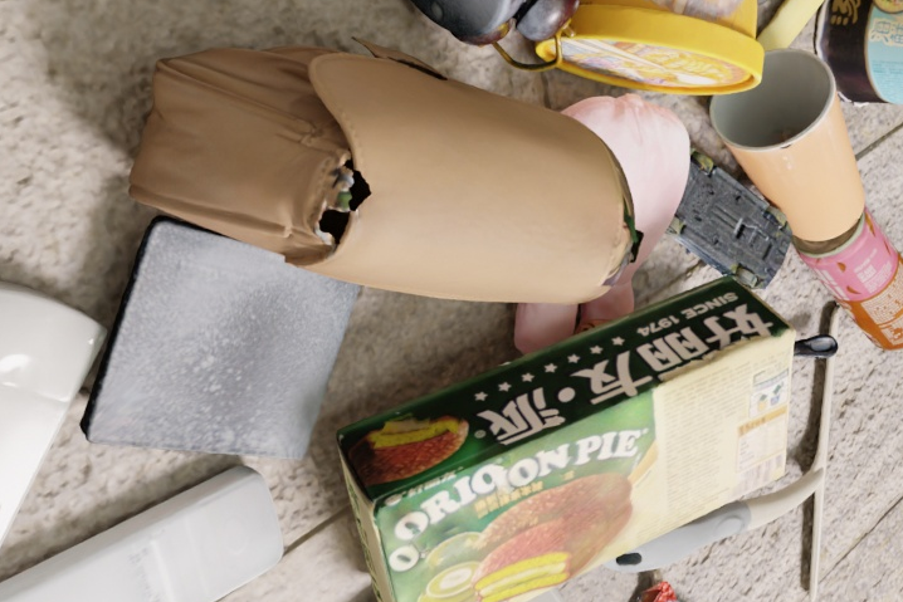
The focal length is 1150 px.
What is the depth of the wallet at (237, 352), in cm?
51.9
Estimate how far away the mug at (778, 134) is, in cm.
74.2
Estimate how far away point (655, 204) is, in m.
0.62
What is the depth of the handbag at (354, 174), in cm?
49.2
